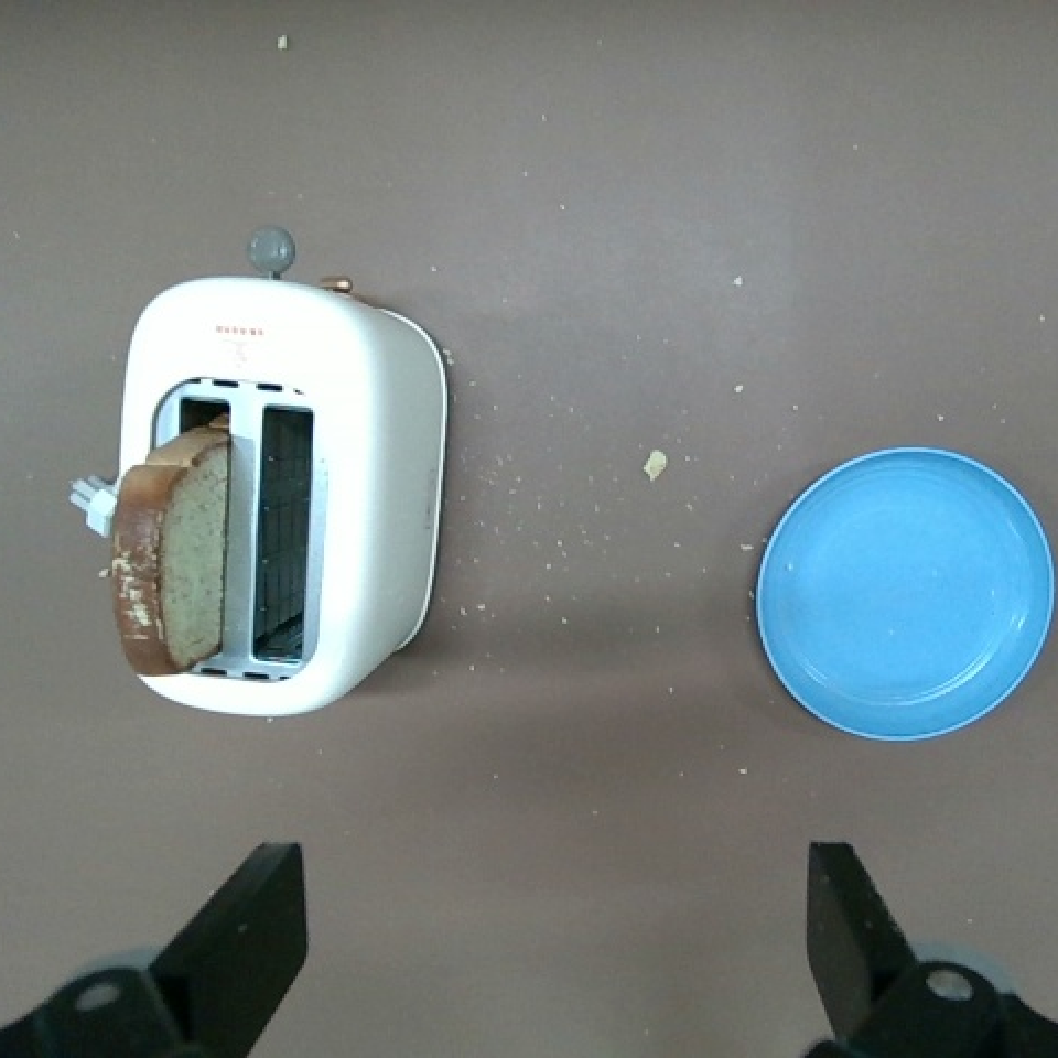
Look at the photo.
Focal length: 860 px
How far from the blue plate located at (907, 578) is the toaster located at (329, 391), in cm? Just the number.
38.9
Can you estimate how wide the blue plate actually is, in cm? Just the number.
19.7
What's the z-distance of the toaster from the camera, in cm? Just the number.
41.1
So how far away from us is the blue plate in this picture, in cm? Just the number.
58.0
